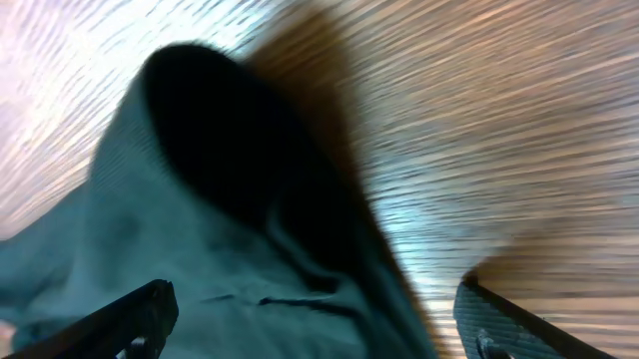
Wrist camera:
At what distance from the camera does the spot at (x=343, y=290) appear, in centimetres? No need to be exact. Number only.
11

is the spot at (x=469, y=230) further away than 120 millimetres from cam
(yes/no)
no

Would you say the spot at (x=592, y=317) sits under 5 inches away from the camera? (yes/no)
yes

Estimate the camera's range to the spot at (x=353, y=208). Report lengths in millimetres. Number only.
100

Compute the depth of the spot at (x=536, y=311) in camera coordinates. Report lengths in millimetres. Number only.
88

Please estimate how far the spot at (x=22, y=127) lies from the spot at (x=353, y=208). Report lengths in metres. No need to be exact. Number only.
0.19

